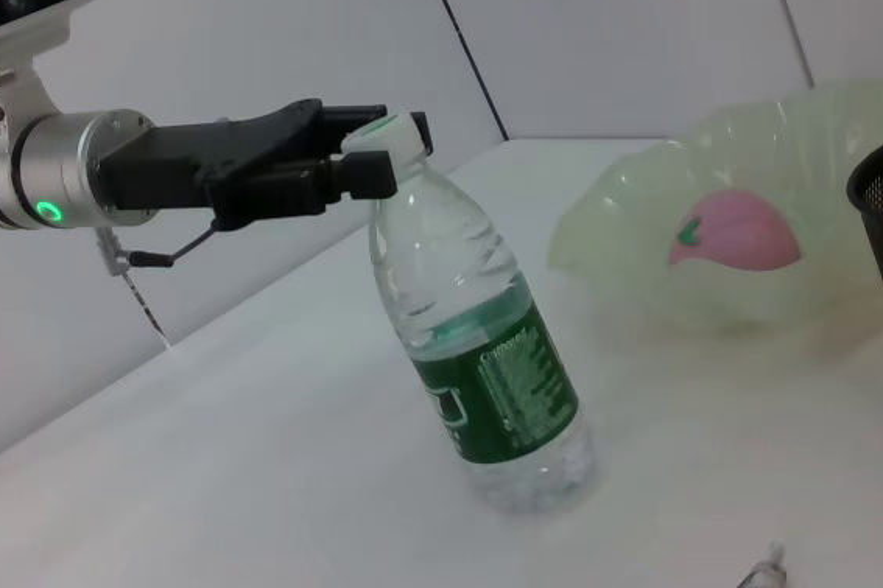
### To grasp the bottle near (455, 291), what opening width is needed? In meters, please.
Approximately 0.059m

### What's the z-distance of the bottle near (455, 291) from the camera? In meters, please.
Approximately 0.390m

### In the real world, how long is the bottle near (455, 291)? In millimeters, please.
Approximately 186mm

